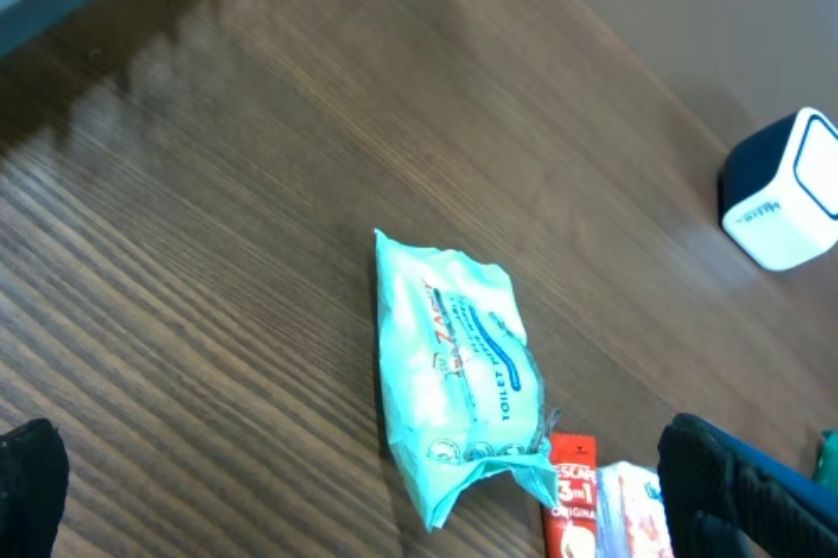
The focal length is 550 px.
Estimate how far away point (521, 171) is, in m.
0.360
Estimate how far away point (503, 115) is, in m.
0.376
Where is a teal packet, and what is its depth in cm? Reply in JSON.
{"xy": [462, 381], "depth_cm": 20.8}
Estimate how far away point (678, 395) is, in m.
0.350
